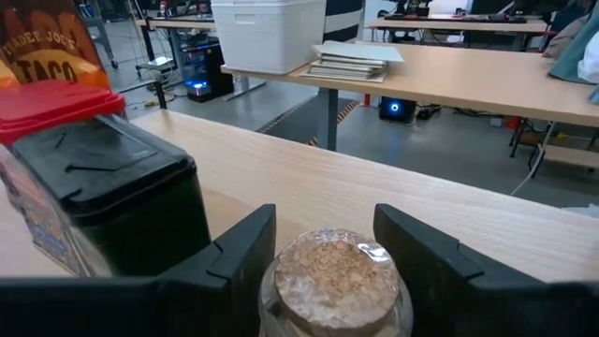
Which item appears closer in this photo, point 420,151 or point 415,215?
point 415,215

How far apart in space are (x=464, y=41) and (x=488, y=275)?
3.38 meters

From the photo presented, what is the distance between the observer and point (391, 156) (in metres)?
2.20

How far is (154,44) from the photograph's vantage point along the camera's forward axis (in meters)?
4.03

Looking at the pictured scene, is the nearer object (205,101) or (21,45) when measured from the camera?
(21,45)

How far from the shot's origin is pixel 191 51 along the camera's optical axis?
11.143 ft

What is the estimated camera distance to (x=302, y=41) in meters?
1.10

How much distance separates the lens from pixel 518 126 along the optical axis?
2296mm

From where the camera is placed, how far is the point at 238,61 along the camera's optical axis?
1120mm

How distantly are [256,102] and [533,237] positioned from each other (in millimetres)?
3320

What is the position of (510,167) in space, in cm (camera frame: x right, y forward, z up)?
(144.3, 204.6, 0.9)

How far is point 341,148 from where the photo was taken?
7.656ft

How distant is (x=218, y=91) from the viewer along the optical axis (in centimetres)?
354.0

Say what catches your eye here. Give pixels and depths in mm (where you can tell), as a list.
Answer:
- dark grey box (113, 188): 67 mm
- tiny round jar (336, 282)

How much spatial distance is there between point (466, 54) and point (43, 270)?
1.55m

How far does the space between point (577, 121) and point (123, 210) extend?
972 mm

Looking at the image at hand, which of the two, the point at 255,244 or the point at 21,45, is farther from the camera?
the point at 21,45

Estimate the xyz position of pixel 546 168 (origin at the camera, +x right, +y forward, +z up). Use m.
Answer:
(1.638, 1.986, 0.003)
